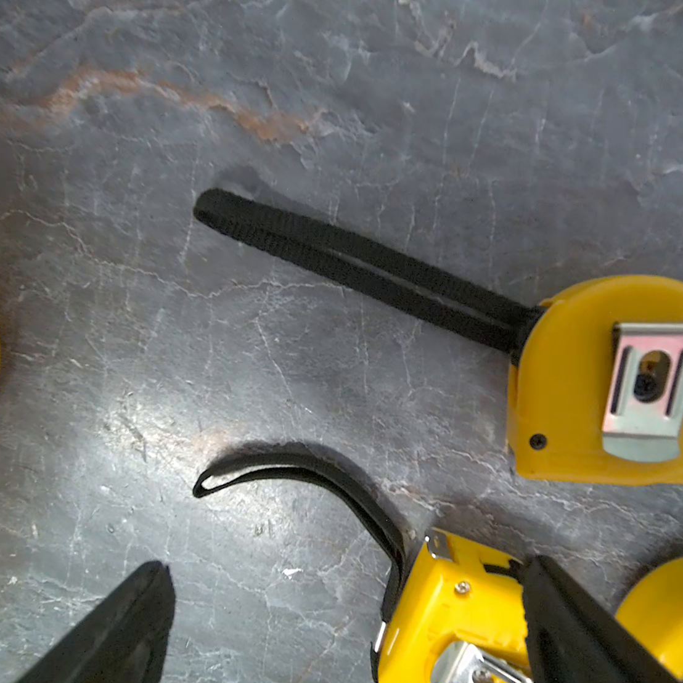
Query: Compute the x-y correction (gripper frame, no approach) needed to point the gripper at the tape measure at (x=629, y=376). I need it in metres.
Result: Right: 0.073 metres, up: 0.037 metres
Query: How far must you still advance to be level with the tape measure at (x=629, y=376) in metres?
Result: 0.032 metres
